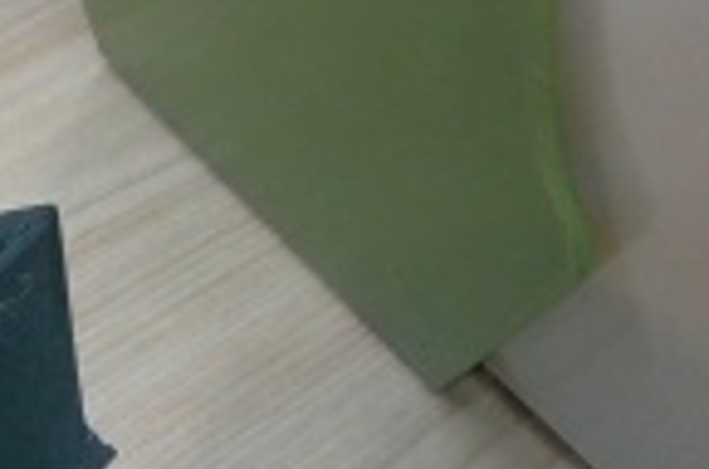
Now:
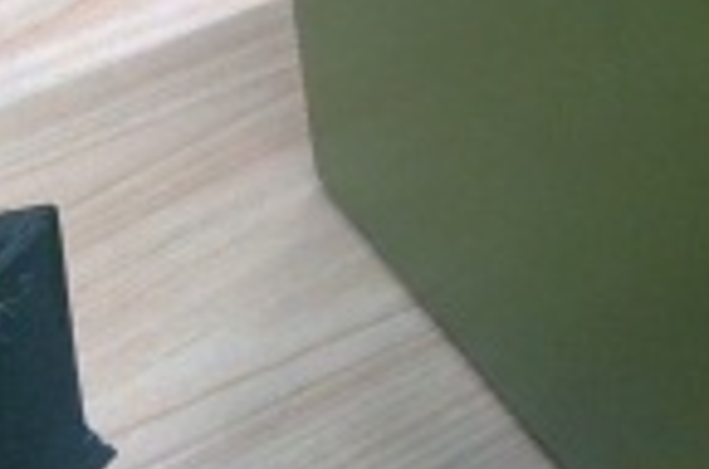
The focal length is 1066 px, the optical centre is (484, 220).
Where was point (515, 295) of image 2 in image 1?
[244, 113]
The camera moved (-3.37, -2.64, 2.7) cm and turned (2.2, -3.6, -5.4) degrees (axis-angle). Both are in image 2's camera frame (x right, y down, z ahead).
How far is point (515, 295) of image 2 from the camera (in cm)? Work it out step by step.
In image 1: (244, 113)
Lens distortion: small
With the camera's turn undone = (244, 113) rotated by (-2.2, 3.6, 5.4) degrees = (323, 137)
Parallax in x = 323 - 515 = -192 px
Pixels from centre = 323 - 484 = -161 px
Depth = (focal length * move right - pixels from centre * move ahead) / parallax = (1066 * (-3.37) - (-161) * 2.7) / (-192) = (-3592.42 - (-434.7)) / (-192) = -3157.72 / (-192) = 16.4 cm
